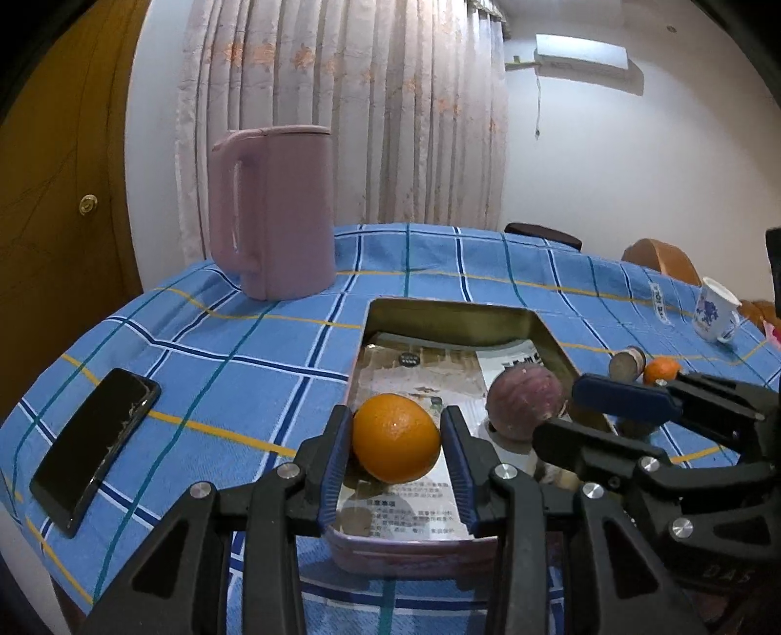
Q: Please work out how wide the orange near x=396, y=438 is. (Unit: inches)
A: Looks like 1.5 in.
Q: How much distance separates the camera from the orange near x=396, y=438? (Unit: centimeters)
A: Roughly 10.8 cm.
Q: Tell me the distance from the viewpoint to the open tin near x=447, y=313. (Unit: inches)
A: That's 10.2 in.
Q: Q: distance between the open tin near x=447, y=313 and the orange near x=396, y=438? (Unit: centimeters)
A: Just about 16.8 cm.
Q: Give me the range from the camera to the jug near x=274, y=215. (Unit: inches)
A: 12.0 in, roughly.
